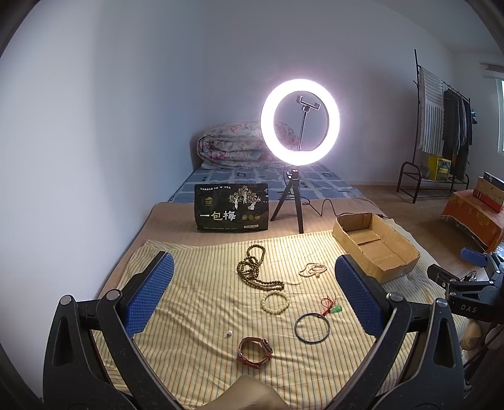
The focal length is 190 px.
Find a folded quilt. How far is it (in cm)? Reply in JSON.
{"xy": [233, 145], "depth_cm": 131.5}
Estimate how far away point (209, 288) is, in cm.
40.0
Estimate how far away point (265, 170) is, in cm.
131.6
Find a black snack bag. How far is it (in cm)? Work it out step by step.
Pixel: (232, 207)
Opposite edges: (193, 208), (268, 206)
Size in pixels = sqrt((268 - 193)^2 + (208 - 206)^2) = 75 px
True size: about 23.7 cm
Depth = focal length * true size / size in pixels = 190 * 23.7 / 75 = 60.0 cm
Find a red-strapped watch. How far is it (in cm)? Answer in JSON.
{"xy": [254, 350], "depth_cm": 26.6}
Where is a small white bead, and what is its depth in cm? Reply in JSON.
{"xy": [229, 333], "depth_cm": 29.5}
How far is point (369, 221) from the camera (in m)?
0.587
